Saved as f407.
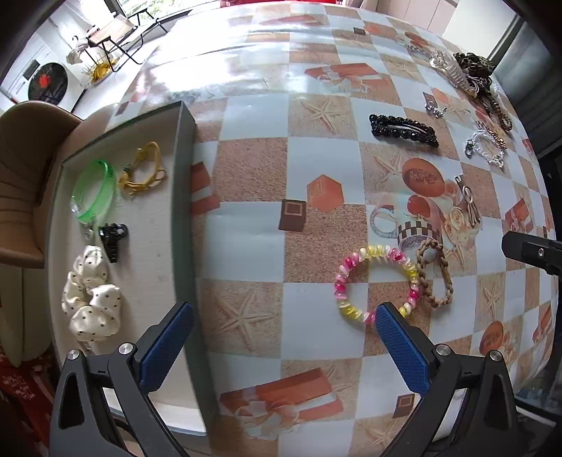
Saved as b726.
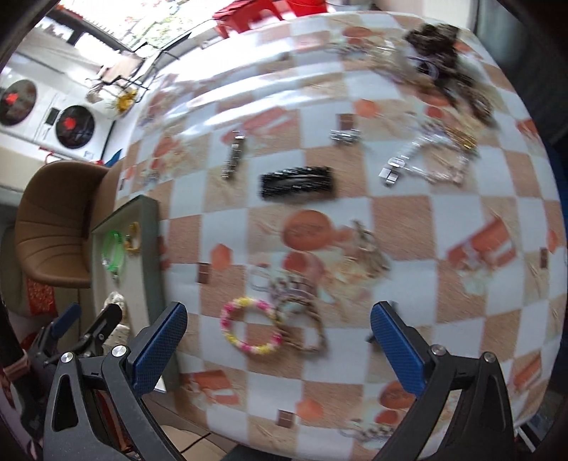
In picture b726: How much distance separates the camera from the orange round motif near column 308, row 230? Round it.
22 cm

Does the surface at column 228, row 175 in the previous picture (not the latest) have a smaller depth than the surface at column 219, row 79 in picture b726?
yes

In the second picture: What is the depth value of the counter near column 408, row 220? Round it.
18 cm

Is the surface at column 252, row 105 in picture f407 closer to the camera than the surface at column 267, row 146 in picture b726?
yes

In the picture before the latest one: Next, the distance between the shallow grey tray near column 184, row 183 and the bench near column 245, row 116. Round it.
9 cm

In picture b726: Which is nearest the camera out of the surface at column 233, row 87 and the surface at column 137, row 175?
the surface at column 233, row 87

